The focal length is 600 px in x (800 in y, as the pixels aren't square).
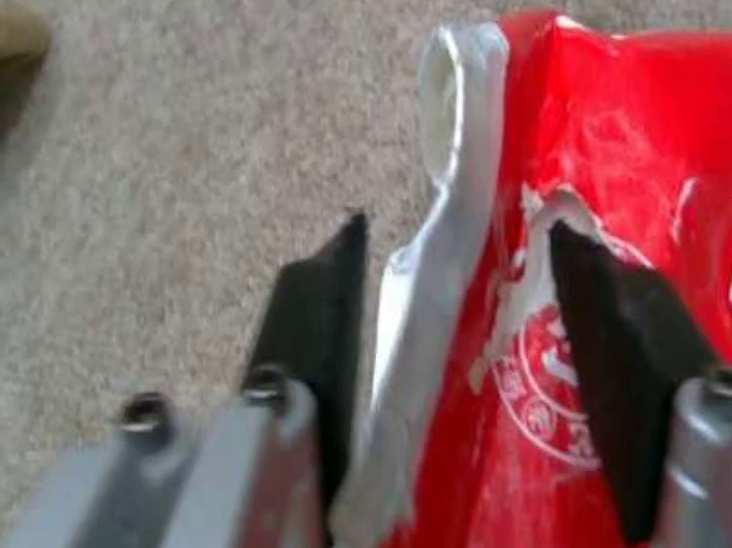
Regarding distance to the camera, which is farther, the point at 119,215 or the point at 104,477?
the point at 119,215

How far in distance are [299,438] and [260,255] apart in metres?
0.135

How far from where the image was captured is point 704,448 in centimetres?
7.3

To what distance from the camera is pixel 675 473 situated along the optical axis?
78mm

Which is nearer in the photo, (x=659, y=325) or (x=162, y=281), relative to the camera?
(x=659, y=325)

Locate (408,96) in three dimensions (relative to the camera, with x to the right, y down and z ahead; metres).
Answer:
(0.016, -0.048, 0.214)

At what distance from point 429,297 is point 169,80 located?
0.179 m

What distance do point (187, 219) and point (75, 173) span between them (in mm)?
61

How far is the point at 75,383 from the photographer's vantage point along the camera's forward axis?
211 millimetres

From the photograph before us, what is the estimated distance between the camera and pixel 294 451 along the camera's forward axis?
7.7cm

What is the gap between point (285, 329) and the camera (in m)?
0.093

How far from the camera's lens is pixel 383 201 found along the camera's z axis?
0.200 m

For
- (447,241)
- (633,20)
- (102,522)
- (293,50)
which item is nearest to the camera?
(102,522)

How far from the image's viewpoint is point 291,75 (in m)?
0.235

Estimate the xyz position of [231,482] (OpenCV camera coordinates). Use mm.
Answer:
(-14, 17, 66)

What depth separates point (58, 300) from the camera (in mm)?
227

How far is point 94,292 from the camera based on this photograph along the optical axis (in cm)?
22.3

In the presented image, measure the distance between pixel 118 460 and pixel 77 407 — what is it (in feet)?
0.494

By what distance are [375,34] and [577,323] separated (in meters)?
0.147

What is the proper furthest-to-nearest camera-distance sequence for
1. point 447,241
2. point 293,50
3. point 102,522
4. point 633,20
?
point 293,50
point 633,20
point 447,241
point 102,522

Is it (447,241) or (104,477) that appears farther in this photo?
(447,241)

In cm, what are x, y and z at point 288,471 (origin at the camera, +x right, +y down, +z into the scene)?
(-1.0, 1.9, 7.6)

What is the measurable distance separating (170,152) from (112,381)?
0.232 ft
